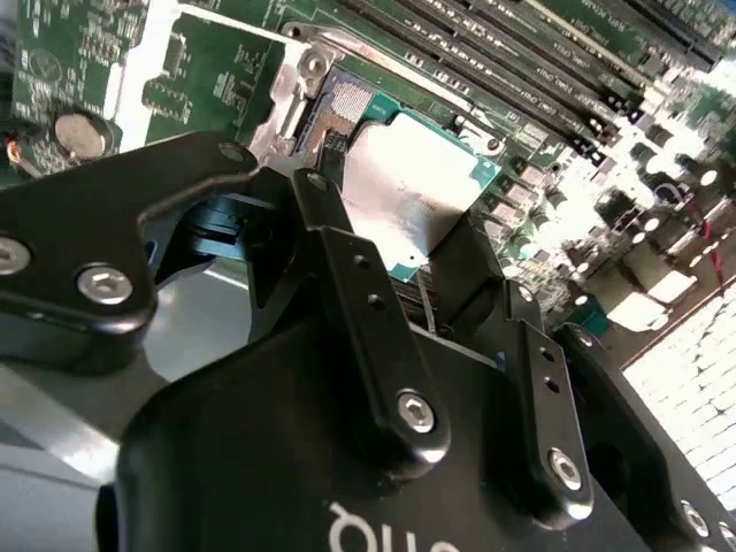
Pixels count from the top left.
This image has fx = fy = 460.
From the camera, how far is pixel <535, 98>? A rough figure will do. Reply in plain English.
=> 0.19 m, roughly.
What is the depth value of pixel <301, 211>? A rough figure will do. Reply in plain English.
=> Looks like 0.10 m.
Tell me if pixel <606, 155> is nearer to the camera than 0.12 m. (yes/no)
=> No
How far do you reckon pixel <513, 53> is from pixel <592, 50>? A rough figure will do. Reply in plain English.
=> Roughly 0.03 m.
